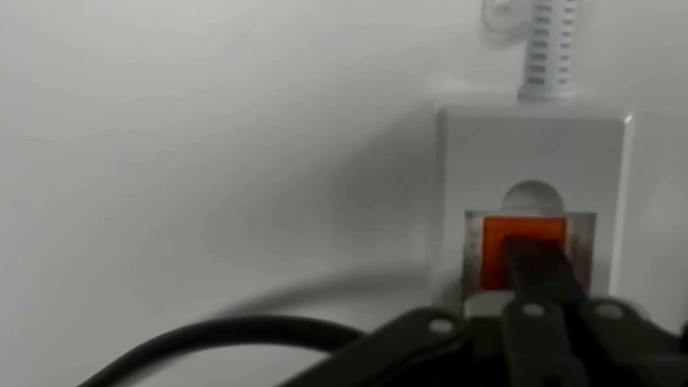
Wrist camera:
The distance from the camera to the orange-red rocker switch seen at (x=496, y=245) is 16.6 cm.
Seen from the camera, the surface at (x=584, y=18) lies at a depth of 18.9 cm.
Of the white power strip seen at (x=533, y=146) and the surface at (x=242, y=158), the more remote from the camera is the surface at (x=242, y=158).
